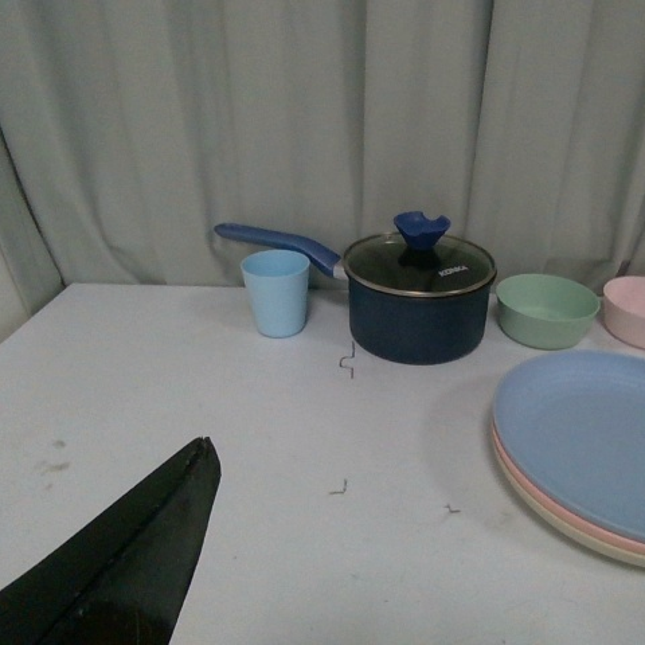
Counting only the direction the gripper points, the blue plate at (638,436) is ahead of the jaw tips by 28.7 cm.
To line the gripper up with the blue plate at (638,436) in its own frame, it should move 22.6 cm right and 25.0 cm down.
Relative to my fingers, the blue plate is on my right.
